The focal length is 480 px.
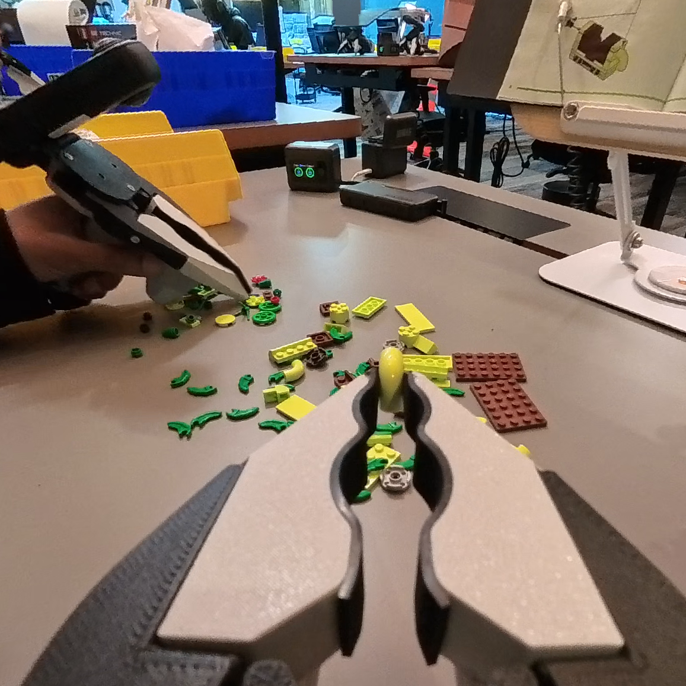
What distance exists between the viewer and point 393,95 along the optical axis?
3677mm

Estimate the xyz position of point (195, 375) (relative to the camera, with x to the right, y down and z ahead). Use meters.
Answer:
(-0.099, 0.025, 0.341)

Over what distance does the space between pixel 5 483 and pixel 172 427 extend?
83 mm

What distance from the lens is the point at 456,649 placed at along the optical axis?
0.06 meters

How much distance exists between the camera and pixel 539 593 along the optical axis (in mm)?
62

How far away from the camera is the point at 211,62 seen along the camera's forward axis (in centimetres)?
89.8

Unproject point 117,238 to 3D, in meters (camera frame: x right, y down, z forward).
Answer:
(-0.155, -0.069, 0.371)

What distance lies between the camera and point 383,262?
0.52 meters

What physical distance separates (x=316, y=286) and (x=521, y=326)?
19.2cm

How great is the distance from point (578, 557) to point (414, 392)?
0.06 m

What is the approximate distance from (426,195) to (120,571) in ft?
2.12

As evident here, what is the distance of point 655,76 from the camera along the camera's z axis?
34.0cm

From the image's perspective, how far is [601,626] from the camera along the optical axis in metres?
0.06

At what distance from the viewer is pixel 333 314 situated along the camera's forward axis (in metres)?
0.40

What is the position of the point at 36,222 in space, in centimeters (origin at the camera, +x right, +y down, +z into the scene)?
(-20.8, -7.8, 37.3)

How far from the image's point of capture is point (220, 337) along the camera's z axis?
0.39 metres
